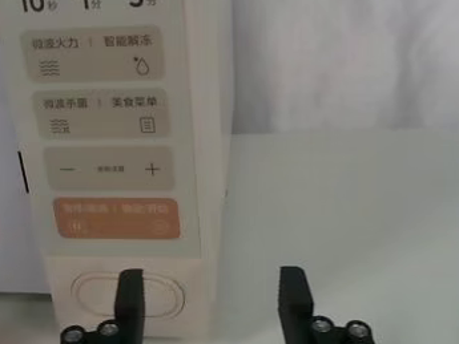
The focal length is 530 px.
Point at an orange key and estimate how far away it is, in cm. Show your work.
Position in the image: (120, 219)
Edges: (55, 219), (180, 219)
Size in pixels = 180 - 55 = 125 px
True size ≈ 5.9 cm
Distance = focal length · true size / size in pixels = 530 · 5.9 / 125 = 25.0 cm
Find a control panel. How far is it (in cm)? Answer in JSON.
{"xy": [100, 71], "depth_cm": 21.3}
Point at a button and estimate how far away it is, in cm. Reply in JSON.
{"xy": [164, 296], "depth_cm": 25.6}
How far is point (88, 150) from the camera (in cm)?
22.8
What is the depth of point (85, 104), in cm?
21.9
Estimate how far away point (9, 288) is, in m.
0.30
